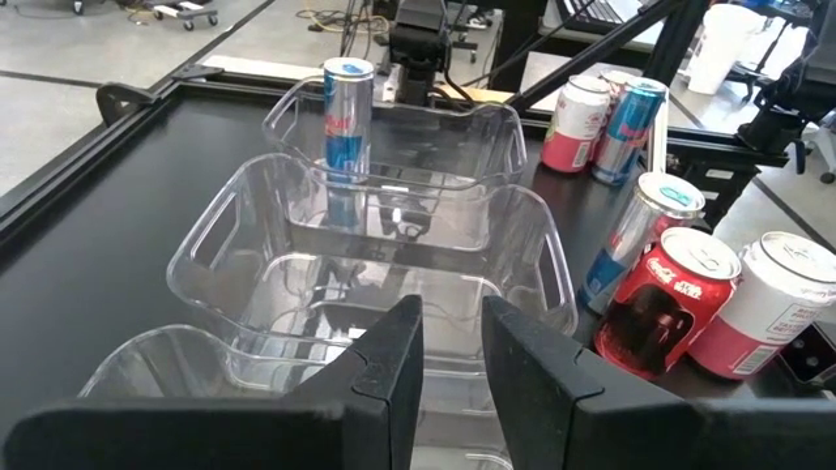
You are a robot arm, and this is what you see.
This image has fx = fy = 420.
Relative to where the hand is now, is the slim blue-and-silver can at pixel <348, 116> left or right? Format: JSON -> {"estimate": "left"}
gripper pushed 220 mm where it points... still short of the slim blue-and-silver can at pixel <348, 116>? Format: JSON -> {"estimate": true}
